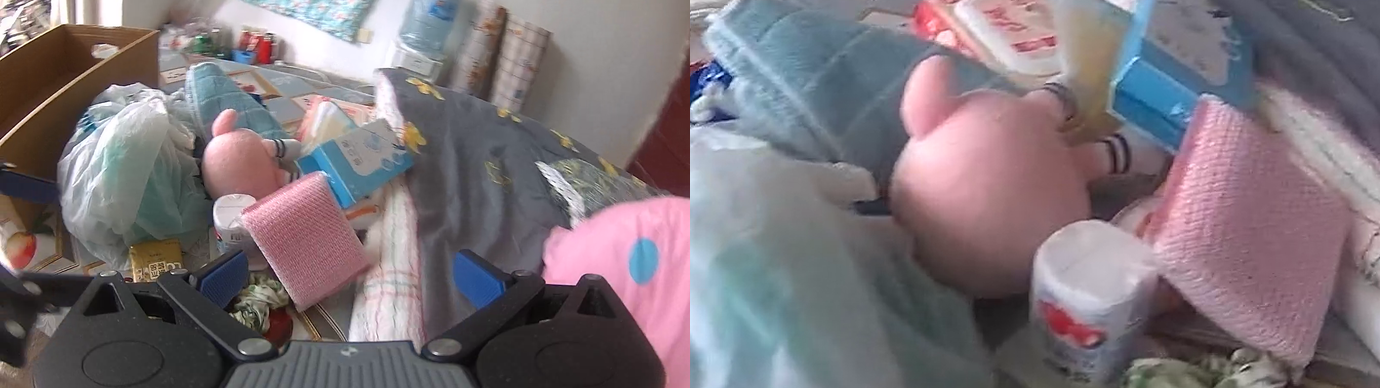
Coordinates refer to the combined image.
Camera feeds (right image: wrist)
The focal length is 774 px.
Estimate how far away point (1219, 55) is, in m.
0.40
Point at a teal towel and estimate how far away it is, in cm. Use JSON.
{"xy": [815, 64], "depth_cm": 30.3}
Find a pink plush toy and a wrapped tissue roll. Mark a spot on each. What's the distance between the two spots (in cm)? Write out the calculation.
Pink plush toy: pixel (979, 187), depth ≈ 29.6 cm
Wrapped tissue roll: pixel (1092, 300), depth ≈ 28.5 cm
Difference across the image ≈ 6.1 cm
Depth difference = 29.6 - 28.5 = 1.1 cm
Distance = √(difference across the image² + depth difference²) = √(6.1² + 1.1²) = 6.2 cm
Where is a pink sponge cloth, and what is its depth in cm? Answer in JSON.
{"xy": [1246, 228], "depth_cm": 30.4}
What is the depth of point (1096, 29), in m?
0.40
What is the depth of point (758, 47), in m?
0.29
